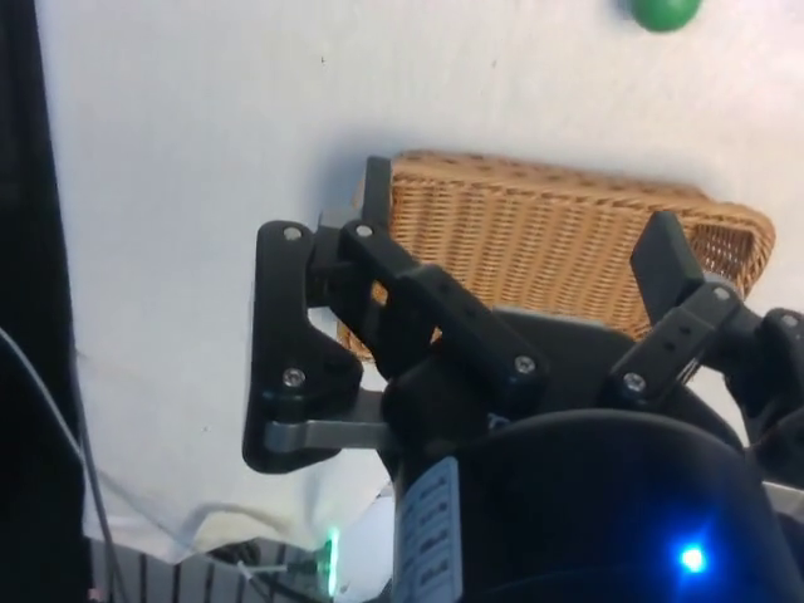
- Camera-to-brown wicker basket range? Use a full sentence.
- The brown wicker basket has a depth from the camera of 0.598 meters.
